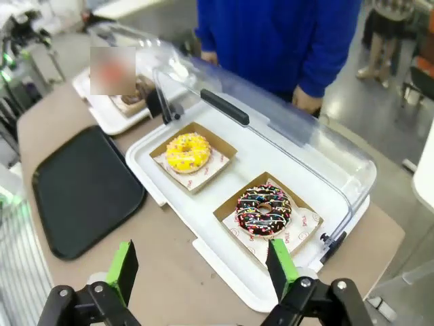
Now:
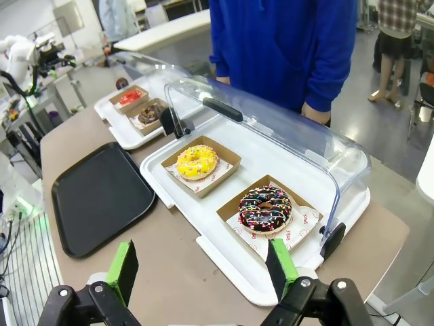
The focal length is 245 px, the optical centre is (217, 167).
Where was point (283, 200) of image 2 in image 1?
[284, 202]
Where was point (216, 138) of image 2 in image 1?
[208, 125]
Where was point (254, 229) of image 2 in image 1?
[253, 232]
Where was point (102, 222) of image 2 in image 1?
[88, 219]
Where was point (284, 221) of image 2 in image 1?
[284, 224]
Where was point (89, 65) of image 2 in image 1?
[66, 32]
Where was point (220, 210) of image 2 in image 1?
[217, 211]
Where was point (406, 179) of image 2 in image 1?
[392, 162]
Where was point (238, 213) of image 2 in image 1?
[235, 213]
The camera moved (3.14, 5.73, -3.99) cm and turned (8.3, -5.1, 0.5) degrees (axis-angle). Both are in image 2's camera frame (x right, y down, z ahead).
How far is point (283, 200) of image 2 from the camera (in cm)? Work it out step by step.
Match in image 1: (284, 202)
Lens distortion: small
Corrected for the turn = (284, 202) rotated by (-8.3, 5.1, -0.5) degrees = (311, 240)
Disparity in y = 240 - 200 = 40 px
Pixels from centre = 240 - 167 = 73 px
Depth = (focal length × move down - pixels from centre × move ahead) / disparity = (245 × 5.73 - 73 × (-3.99)) / 40 = (1403.85 - (-291.27)) / 40 = 1695.12 / 40 = 42.4 cm
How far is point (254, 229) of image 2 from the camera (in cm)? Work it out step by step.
Match in image 1: (253, 232)
Lens distortion: small
Corrected for the turn = (253, 232) rotated by (-8.3, 5.1, -0.5) degrees = (279, 273)
Disparity in y = 273 - 229 = 44 px
Pixels from centre = 273 - 167 = 106 px
Depth = (focal length × move down - pixels from centre × move ahead) / disparity = (245 × 5.73 - 106 × (-3.99)) / 44 = (1403.85 - (-422.94)) / 44 = 1826.79 / 44 = 41.5 cm
